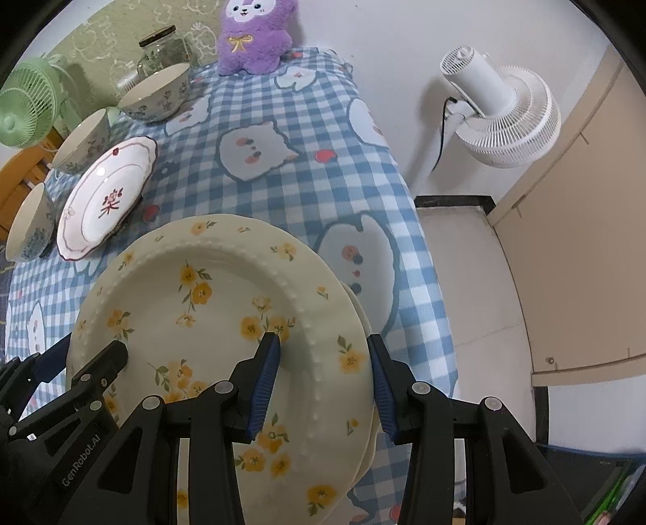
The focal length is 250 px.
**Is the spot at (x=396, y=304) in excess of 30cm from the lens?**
no

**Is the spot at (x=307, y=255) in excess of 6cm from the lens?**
yes

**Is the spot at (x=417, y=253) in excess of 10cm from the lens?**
yes

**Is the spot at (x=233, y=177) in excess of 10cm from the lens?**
yes

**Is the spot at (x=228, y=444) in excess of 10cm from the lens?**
no

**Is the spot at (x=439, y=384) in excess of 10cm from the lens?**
yes

